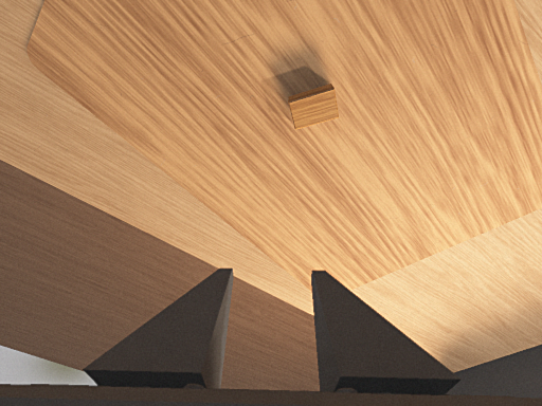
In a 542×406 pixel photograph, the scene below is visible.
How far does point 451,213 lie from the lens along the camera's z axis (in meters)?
0.378

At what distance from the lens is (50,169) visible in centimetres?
39.2

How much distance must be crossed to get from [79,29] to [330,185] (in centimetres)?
36.2

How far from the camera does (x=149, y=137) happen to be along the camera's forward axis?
34.7cm

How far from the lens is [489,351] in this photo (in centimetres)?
59.2

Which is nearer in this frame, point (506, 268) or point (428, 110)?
point (428, 110)

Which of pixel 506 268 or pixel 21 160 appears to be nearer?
pixel 21 160

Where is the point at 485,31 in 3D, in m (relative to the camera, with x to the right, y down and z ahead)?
(0.220, -0.177, 0.252)

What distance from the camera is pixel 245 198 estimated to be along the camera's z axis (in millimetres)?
392

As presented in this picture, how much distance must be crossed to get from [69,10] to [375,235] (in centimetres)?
50.0

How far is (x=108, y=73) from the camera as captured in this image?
303 millimetres

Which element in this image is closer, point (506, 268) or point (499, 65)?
point (499, 65)

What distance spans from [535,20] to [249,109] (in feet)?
1.007

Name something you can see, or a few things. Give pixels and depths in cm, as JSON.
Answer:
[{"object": "block", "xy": [313, 106], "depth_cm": 27.6}]

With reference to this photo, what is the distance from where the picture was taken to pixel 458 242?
0.409m

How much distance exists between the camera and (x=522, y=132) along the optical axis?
0.305 m

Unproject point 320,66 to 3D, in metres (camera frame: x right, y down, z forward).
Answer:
(0.056, -0.157, 0.281)

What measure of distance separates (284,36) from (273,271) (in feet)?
1.270
